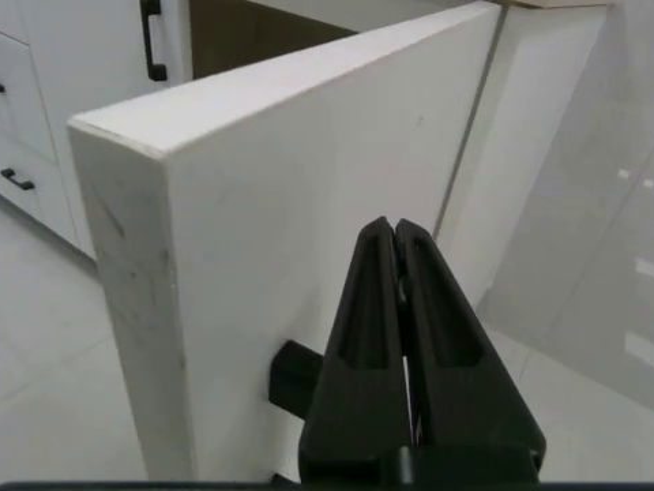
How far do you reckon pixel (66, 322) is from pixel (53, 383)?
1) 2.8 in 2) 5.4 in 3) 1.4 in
2) 5.4 in
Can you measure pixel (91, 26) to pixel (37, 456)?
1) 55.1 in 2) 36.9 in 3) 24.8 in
3) 24.8 in
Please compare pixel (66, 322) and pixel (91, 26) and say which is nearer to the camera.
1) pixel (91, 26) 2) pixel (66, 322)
1) pixel (91, 26)
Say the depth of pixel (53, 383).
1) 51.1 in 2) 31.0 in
2) 31.0 in
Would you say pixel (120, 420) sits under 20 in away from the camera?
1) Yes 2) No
2) No
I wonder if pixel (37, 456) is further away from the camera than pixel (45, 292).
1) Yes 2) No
2) No
